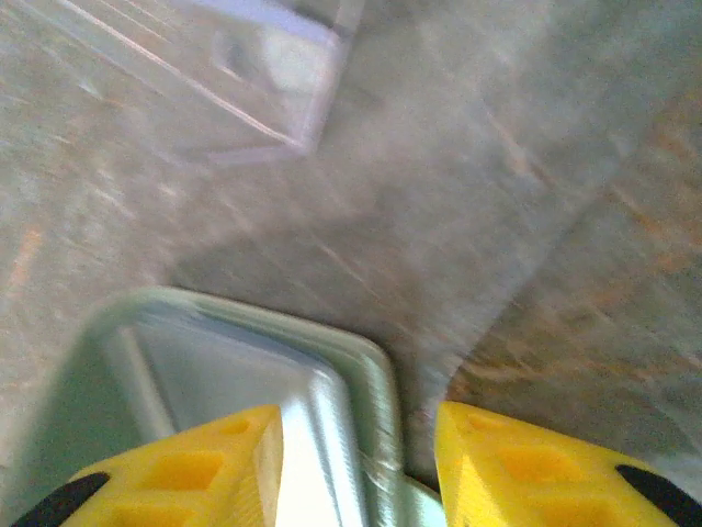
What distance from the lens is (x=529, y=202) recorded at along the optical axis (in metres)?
0.065

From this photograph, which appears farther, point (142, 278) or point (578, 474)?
point (142, 278)

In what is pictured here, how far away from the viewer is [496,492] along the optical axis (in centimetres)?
5.8

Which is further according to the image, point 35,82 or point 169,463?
point 35,82

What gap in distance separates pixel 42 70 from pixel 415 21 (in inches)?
4.11

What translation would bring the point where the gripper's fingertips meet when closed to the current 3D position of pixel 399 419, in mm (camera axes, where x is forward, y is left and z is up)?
(7, -10, -2)

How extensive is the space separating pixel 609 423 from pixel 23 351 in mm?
262

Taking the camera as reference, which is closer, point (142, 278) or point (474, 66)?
point (474, 66)

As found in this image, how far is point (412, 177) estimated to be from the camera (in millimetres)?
73

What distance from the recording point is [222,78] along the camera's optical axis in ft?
0.274

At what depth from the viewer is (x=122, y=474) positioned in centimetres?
6.4

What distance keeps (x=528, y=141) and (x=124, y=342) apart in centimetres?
14.2

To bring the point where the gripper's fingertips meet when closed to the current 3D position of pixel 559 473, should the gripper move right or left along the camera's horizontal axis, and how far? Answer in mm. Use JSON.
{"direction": "right", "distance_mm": 32}

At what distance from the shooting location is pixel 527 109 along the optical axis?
0.060 metres

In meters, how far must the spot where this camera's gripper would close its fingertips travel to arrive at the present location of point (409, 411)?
0.013

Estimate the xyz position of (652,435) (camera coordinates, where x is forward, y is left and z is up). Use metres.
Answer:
(0.071, -0.050, -0.029)

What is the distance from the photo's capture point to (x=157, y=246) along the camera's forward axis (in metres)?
0.119

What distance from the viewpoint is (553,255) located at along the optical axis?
0.067 m

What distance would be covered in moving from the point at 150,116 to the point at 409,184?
6.5cm

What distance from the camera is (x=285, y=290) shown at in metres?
0.101

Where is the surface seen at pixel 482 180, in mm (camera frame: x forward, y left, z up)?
(67, -20, 12)

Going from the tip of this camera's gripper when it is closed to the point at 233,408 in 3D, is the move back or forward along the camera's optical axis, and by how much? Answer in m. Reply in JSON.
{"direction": "forward", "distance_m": 0.034}

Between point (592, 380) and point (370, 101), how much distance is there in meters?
0.060

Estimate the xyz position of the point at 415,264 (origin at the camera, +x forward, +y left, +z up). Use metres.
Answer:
(0.080, -0.011, -0.001)

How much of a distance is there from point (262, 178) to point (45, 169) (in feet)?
0.291
